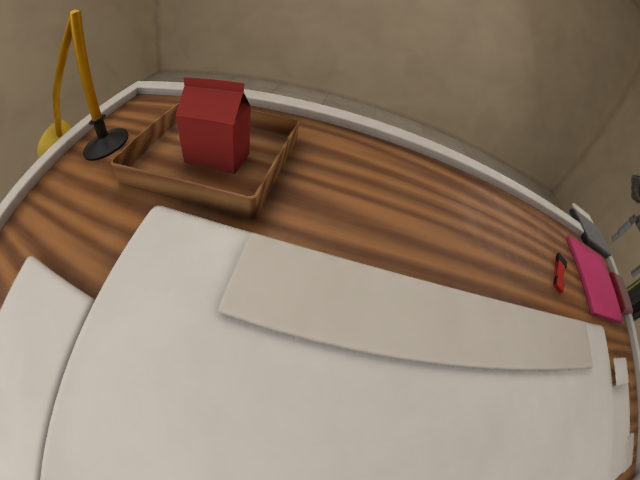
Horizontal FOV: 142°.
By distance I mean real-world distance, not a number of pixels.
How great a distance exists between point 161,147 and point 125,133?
0.125 metres

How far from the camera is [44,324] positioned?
0.167 m

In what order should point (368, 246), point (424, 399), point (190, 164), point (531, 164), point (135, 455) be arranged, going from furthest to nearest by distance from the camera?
point (531, 164) → point (190, 164) → point (368, 246) → point (424, 399) → point (135, 455)

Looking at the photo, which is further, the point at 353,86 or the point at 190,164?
the point at 353,86

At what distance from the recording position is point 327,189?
403mm

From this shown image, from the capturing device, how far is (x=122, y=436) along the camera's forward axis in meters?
0.136

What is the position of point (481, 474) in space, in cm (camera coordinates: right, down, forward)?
(17.9, 26.0, 16.1)

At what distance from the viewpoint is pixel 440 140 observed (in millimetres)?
2227

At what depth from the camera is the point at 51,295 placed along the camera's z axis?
0.189m

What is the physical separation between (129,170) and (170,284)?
205mm

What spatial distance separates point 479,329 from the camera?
0.263m

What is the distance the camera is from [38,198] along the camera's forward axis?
0.274m

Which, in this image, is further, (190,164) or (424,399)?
(190,164)

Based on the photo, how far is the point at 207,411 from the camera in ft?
0.576

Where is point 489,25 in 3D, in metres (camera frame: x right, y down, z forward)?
(1.472, -1.863, 1.344)

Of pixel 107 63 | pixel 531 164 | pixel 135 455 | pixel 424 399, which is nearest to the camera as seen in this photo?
pixel 135 455

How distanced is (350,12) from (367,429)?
8.461 feet

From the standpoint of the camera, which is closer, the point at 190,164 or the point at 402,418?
the point at 402,418

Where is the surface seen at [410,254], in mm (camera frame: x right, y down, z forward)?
(131, 21, 359)

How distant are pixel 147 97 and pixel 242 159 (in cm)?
43.3

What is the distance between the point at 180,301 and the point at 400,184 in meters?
0.398

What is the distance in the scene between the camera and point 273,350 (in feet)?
0.729

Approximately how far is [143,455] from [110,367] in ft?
0.294
